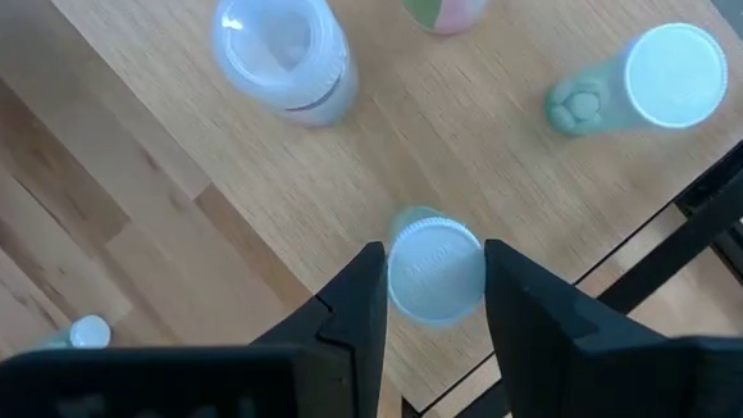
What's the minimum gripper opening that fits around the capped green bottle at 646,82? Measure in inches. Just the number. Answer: 0.9
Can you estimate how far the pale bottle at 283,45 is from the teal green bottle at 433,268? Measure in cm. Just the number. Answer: 6.5
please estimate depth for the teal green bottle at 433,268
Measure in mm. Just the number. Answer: 106
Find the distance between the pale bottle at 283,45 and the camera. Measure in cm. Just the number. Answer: 9.5
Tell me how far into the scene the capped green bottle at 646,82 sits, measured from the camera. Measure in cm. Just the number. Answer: 10.3
